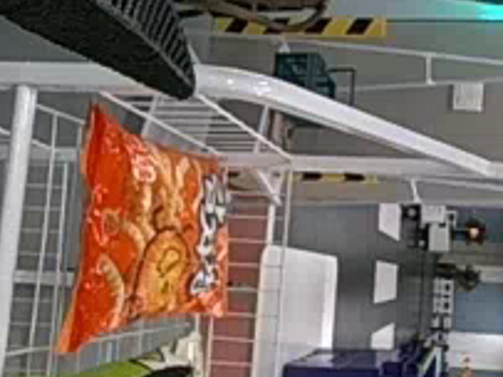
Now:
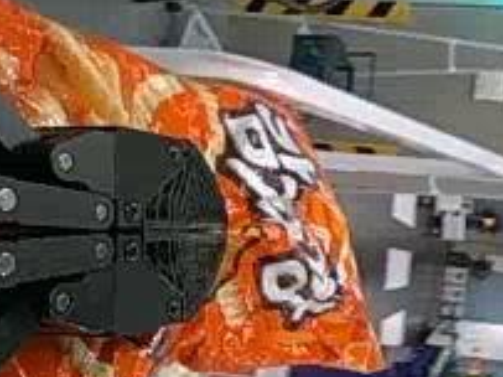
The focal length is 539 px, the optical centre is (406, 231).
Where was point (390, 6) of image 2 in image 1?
[367, 23]
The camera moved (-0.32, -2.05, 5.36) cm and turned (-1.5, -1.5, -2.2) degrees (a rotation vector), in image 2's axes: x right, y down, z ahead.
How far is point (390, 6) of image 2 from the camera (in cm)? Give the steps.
Match in image 1: (367, 23)
Lens distortion: small
Without the rotation = (367, 23) rotated by (1.5, 1.5, 2.2) degrees = (389, 6)
Shift in x = 389 - 390 = -1 px, too small to triangulate
Depth ≈ 230.8 cm
